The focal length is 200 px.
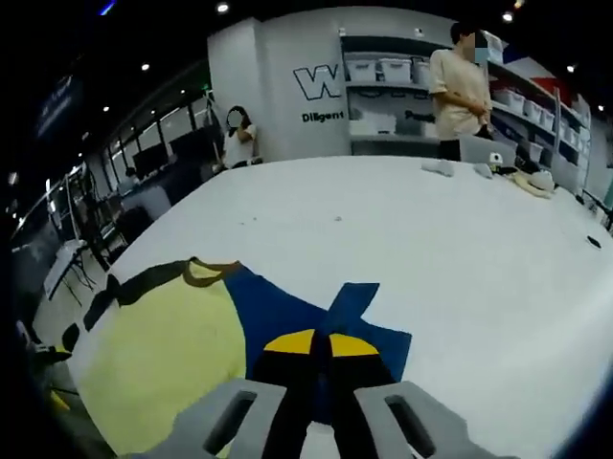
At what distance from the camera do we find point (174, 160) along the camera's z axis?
2824 mm

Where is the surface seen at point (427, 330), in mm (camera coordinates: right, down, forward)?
(133, 110, 201)

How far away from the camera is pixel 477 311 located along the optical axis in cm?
20.0

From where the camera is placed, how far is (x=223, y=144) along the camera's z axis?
2.122m

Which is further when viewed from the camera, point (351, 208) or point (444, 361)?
point (351, 208)

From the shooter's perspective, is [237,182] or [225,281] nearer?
[225,281]

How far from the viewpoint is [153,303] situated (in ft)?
0.887

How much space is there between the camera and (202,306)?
0.265 m

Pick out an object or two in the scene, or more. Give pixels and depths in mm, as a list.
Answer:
- blue sleeve [306, 320]: 235 mm

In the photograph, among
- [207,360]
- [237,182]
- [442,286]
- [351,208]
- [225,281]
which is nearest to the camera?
[207,360]

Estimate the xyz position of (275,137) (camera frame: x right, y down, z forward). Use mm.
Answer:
(-551, -1331, 2346)

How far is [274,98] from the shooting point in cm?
205.8

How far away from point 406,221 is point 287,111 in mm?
2433

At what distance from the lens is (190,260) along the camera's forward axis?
361mm

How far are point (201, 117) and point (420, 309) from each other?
3899mm

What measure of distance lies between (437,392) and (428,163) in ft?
2.620

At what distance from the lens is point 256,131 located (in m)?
1.937

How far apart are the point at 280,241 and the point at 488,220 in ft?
1.615
